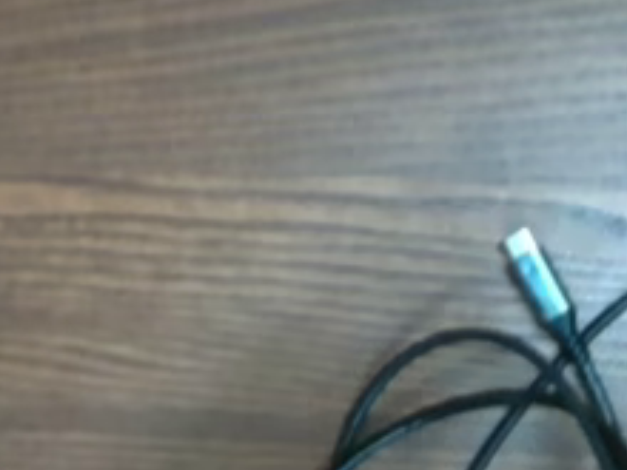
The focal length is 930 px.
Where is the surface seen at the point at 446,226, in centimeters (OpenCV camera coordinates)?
(4.2, -0.3, 28.5)

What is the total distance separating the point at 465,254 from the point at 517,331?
2.8 centimetres

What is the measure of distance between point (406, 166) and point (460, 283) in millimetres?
40

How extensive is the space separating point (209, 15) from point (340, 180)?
6.8 cm

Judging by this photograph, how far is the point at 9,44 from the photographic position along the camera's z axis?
31.5 centimetres

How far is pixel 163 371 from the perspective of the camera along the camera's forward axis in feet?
0.969

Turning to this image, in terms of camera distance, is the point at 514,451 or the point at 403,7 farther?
the point at 403,7

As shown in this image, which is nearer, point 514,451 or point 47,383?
point 514,451

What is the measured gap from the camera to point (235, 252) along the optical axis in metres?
0.295

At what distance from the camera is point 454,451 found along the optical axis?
0.277 meters

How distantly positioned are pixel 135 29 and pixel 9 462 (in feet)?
0.464

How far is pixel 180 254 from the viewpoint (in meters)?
0.298

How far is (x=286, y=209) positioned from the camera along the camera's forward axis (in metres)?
0.294

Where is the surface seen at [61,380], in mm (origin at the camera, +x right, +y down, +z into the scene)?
(-77, 45, 300)

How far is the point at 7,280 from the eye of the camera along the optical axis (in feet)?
1.007

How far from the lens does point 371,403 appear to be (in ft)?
0.930

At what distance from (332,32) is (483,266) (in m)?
0.088

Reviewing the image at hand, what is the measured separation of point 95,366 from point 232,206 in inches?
2.57

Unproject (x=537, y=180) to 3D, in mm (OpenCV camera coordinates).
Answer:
(70, -17, 282)

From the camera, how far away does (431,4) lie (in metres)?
0.293
